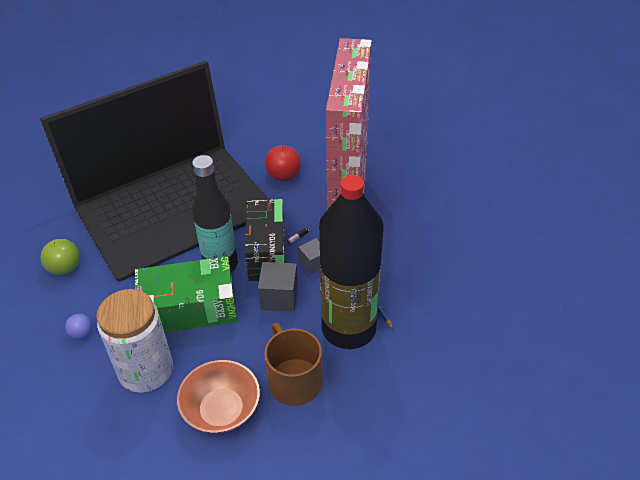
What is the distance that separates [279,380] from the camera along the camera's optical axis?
1.011 m

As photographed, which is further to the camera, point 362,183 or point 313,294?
point 313,294

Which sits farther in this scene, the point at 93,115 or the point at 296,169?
the point at 296,169

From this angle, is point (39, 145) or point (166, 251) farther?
point (39, 145)

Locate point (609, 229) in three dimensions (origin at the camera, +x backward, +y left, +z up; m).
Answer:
(-1.287, -0.520, 0.019)

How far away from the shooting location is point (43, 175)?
55.56 inches

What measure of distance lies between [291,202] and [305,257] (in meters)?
0.173

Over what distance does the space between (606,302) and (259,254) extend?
1.883ft

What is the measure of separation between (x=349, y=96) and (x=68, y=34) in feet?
3.341

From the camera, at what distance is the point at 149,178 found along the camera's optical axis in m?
1.382

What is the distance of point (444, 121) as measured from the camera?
1.508 metres

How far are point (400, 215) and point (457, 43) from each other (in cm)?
60.7

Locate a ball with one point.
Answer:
(78,326)

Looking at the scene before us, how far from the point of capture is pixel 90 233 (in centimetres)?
128.5

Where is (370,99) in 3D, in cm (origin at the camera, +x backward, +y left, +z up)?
(-156.5, -11.0, 30.7)

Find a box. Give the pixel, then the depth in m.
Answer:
[190, 293], 1.116 m

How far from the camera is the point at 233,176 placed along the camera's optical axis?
1381 millimetres

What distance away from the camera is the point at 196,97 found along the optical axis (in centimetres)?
134.2

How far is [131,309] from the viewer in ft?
3.244
